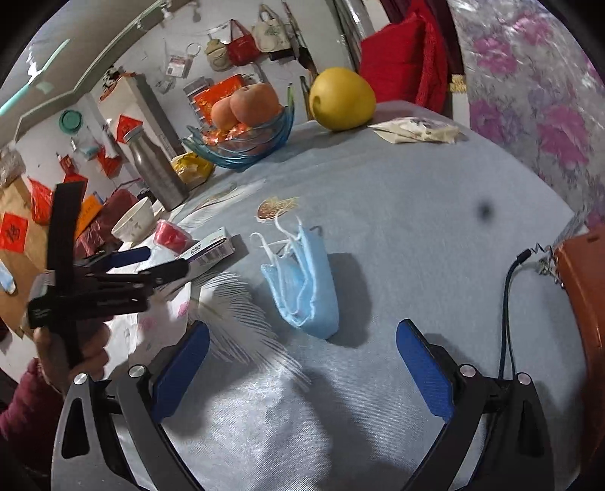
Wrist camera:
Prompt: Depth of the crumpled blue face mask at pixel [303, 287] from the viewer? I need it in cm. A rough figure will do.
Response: 14 centimeters

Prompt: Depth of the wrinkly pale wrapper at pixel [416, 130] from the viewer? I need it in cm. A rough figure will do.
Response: 26 centimeters

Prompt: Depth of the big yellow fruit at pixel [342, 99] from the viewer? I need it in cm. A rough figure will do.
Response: 32 centimeters

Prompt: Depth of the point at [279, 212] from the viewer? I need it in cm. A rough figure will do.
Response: 25 centimeters

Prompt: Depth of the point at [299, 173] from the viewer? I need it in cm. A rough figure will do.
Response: 30 centimeters

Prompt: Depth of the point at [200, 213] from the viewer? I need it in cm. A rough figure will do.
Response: 32 centimeters

